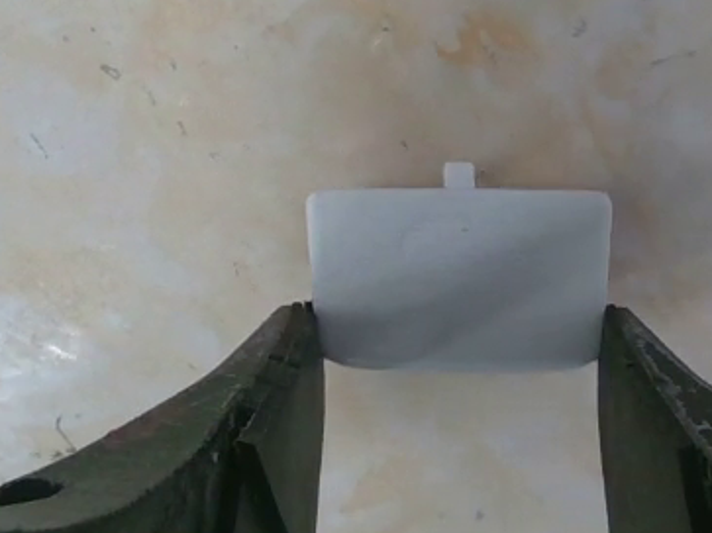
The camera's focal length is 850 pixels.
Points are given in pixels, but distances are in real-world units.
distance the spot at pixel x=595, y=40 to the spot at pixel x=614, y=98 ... 0.01 m
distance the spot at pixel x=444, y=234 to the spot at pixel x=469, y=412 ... 0.05 m
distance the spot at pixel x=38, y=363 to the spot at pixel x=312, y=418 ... 0.08 m
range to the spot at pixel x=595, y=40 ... 0.13 m
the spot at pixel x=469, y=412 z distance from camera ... 0.17 m
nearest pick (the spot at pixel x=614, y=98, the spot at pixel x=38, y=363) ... the spot at pixel x=614, y=98
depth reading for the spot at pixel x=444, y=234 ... 0.14 m
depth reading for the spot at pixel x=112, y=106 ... 0.15 m
